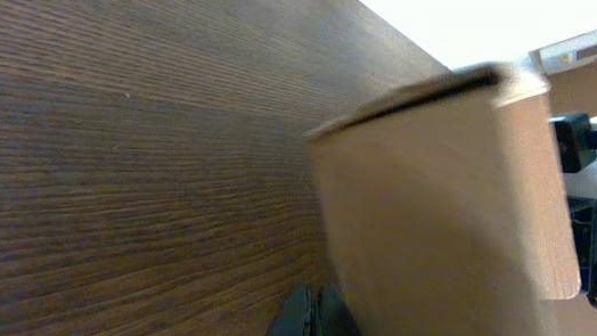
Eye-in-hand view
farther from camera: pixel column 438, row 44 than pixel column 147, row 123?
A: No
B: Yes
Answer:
B: Yes
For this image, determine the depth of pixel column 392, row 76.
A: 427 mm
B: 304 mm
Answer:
A: 427 mm
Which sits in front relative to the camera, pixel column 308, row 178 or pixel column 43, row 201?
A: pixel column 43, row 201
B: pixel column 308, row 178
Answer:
A: pixel column 43, row 201
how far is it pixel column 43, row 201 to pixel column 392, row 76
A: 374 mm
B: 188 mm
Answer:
A: 374 mm
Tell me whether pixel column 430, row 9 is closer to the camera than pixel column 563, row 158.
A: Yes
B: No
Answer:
B: No
